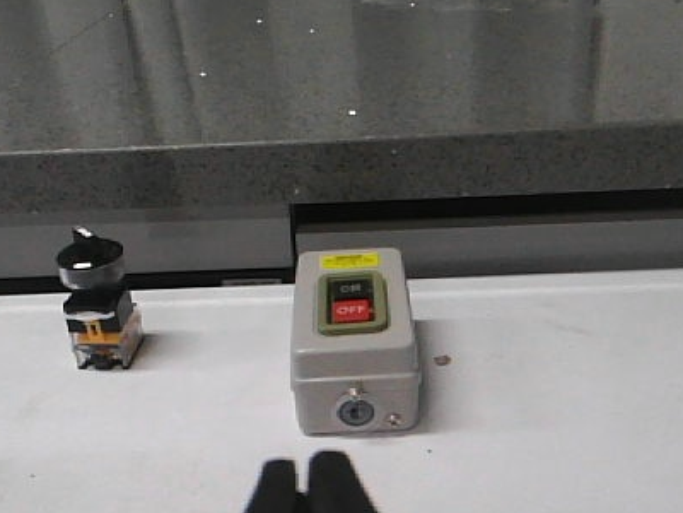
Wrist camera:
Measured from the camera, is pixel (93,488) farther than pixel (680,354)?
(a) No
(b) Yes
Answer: a
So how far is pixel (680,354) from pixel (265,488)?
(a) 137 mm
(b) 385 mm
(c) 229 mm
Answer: b
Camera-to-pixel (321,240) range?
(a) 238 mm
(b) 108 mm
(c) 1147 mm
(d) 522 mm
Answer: d
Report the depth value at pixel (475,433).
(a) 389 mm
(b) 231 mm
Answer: a
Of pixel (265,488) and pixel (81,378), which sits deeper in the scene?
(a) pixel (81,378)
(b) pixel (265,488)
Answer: a
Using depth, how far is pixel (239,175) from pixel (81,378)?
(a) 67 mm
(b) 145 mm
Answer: b
